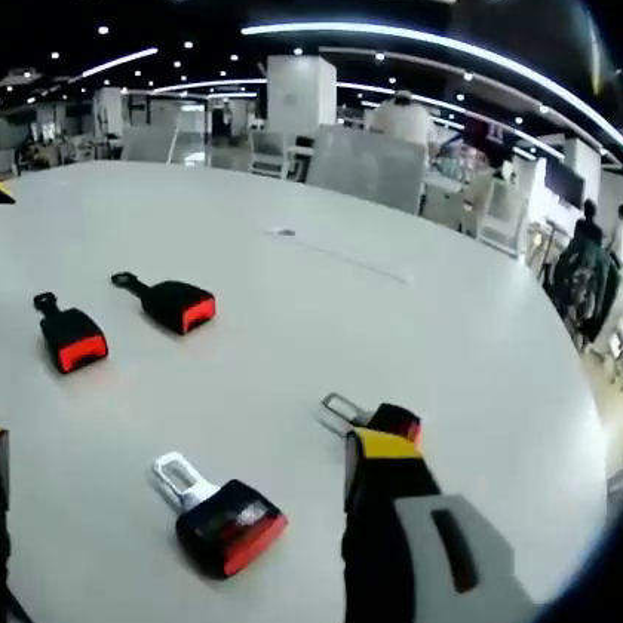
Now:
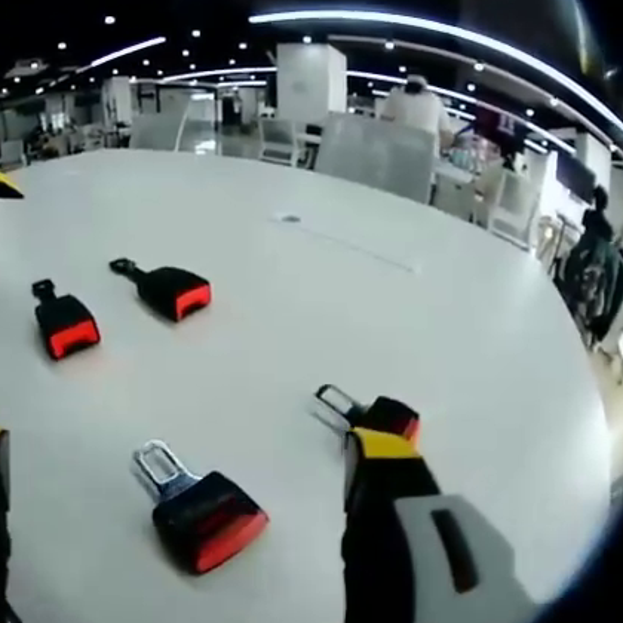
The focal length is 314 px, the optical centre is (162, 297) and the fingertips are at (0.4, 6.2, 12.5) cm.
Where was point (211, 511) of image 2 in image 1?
[234, 517]
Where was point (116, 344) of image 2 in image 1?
[123, 358]
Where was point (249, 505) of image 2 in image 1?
[270, 509]
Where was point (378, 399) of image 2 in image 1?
[382, 406]
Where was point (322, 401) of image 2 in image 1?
[328, 409]
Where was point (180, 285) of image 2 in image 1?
[185, 299]
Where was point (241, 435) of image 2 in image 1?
[252, 444]
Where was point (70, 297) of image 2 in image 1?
[76, 311]
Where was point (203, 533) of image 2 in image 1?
[227, 539]
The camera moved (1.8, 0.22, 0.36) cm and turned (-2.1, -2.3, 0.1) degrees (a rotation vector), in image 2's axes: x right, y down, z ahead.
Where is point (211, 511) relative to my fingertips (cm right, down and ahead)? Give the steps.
In image 1: (234, 517)
Lens distortion: too large to triangulate
Estimated depth: about 13.2 cm
Right of the camera: about 2.5 cm
Down from the camera: about 10.9 cm
From the fingertips = (right, down, depth) - fingertips = (2.5, 10.9, 13.2) - (0.4, 6.2, 12.5) = (2.1, 4.7, 0.7) cm
Is that point where the fingertips would close? no
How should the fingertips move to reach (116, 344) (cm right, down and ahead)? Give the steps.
In image 1: (123, 358)
Lens distortion: small
Without the rotation = (123, 358) rotated by (2.1, 2.3, -0.1) degrees = (136, 346)
Parallax in x = 136 - 116 = 20 px
Pixels from centre = 136 - 162 = -26 px
Depth = (focal length * move right - pixels from centre * move ahead) / parallax = (314 * 1.8 - (-26) * 0.36) / 20 = (565.2 - (-9.36)) / 20 = 574.56 / 20 = 28.7 cm
Right of the camera = (x - centre x) * depth / focal length = (116 - 162) * 28.7 / 314 = -4.2 cm
Down from the camera = (y - centre y) * depth / focal length = (344 - 297) * 28.7 / 314 = 4.3 cm
From the fingertips = (right, down, depth) - fingertips = (-4.2, 4.3, 28.7) - (0.4, 6.2, 12.5) = (-4.6, -1.9, 16.2) cm
Is that point where the fingertips would close? no
